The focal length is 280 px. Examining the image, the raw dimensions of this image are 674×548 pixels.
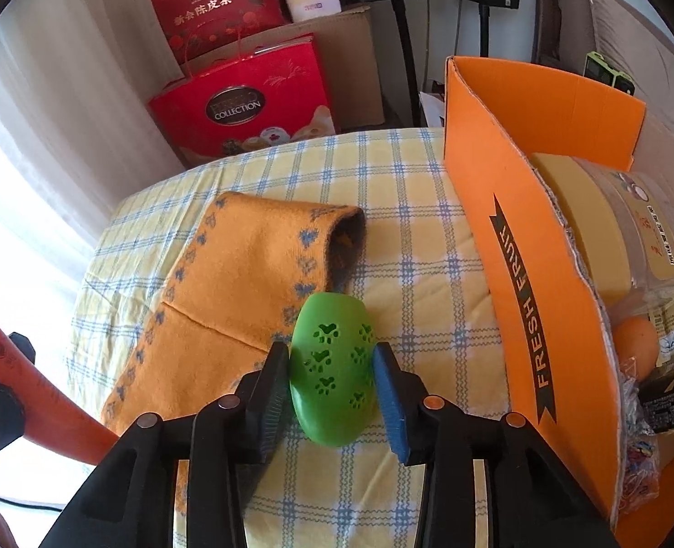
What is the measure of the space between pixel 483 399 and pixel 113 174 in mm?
520

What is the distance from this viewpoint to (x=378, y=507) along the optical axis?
3.96 inches

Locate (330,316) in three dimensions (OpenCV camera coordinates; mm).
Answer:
(-3, 17, 113)

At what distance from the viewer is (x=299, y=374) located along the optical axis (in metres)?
0.104

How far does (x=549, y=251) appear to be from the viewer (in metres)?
0.069

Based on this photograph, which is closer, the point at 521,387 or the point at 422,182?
the point at 521,387

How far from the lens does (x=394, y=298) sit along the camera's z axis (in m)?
0.157

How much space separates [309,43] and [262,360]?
0.423 meters

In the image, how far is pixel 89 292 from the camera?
0.730 feet

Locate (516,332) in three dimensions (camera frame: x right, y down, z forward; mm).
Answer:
(82, 26, 107)

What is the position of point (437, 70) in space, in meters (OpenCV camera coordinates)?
(0.309, -0.618, 0.648)

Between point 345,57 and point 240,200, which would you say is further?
point 345,57

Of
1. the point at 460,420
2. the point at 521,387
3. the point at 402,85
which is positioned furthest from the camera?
the point at 402,85

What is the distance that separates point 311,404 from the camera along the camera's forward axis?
99mm

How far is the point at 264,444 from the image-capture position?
0.069m

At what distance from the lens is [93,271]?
239mm

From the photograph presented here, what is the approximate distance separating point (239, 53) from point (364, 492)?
0.591 m

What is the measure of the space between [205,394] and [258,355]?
4.1cm

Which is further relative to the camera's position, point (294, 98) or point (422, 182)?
point (294, 98)

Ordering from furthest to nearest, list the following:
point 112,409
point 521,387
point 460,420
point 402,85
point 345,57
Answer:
point 402,85
point 345,57
point 112,409
point 521,387
point 460,420

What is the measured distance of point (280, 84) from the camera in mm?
374

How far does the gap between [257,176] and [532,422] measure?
0.876 feet

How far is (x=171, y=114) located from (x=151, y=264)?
14.60 inches
